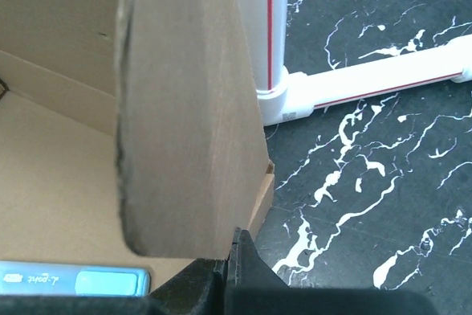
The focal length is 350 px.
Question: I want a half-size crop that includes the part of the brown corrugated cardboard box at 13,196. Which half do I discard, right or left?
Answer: Right.

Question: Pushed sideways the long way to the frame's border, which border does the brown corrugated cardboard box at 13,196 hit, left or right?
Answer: Right.

